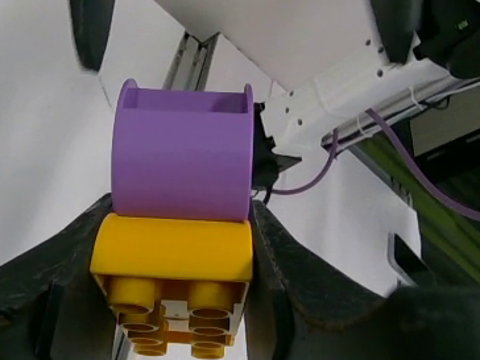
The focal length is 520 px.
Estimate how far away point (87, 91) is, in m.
0.634
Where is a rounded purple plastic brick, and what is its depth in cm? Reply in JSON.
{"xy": [182, 144], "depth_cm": 11.5}
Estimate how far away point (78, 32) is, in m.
0.132
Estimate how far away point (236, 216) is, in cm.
11.4
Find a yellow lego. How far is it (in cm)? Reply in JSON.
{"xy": [173, 277], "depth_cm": 10.5}
